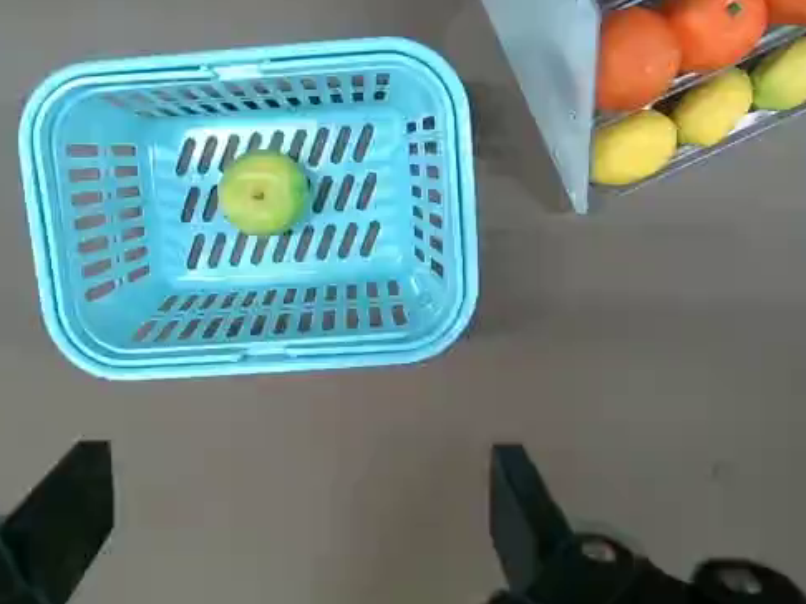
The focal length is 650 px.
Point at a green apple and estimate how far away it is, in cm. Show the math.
Location: (264, 193)
Endpoints: (233, 224), (295, 162)
Size in pixels = sqrt((295 - 233)**2 + (224 - 162)**2) = 88 px
Real size ~ 7.8 cm
Depth = focal length * real size / size in pixels = 650 * 7.8 / 88 = 57.6 cm
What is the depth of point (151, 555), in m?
0.69
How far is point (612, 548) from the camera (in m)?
0.10
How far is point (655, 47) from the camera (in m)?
0.45
